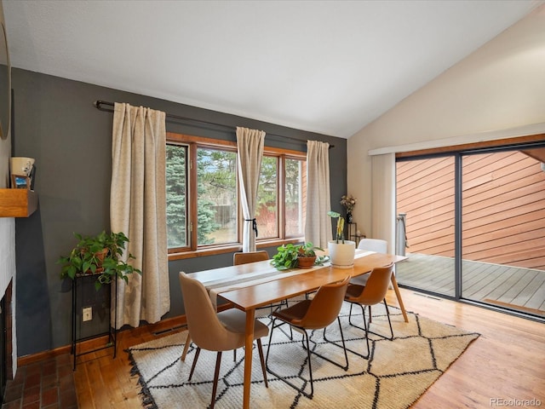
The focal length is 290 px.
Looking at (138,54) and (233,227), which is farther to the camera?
(233,227)

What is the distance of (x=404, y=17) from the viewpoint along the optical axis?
281 centimetres

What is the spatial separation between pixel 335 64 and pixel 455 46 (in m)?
1.51

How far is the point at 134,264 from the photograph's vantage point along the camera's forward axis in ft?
8.93

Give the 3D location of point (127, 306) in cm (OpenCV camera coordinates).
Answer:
(-135, 95, 274)

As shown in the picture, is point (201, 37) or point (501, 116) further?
point (501, 116)

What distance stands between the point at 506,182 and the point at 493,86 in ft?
3.75

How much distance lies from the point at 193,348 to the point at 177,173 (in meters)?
1.77

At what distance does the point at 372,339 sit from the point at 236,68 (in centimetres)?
292

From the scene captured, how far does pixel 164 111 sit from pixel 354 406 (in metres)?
3.01

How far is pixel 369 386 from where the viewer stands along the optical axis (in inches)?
82.3

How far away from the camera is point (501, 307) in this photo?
353 centimetres

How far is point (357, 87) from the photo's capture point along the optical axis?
12.2 ft

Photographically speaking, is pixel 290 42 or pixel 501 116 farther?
pixel 501 116

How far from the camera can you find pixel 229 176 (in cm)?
369

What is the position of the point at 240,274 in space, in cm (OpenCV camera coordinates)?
(-26, 57, 239)

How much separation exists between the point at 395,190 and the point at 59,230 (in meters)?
4.10

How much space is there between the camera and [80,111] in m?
2.55

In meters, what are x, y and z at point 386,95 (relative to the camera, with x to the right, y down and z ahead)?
(1.57, -1.50, 4.08)

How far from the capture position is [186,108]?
10.4ft

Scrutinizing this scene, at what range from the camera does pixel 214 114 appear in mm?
3398
